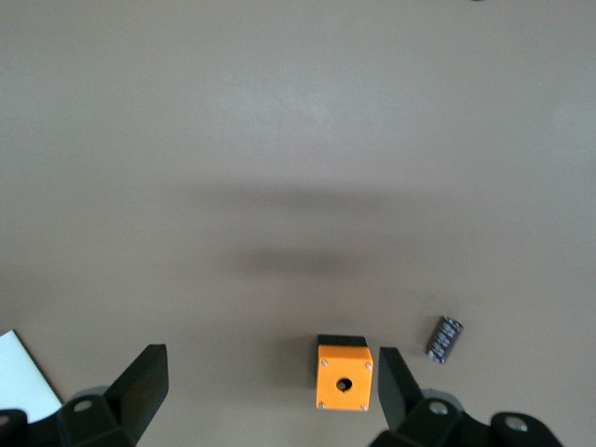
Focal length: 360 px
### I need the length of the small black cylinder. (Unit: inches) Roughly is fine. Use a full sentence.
End to end, the small black cylinder spans about 3 inches.

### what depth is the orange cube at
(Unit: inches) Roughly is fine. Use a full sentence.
The depth at the orange cube is 19 inches.

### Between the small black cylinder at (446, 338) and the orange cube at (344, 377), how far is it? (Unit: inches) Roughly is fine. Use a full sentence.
The distance separating the orange cube and the small black cylinder is roughly 6 inches.

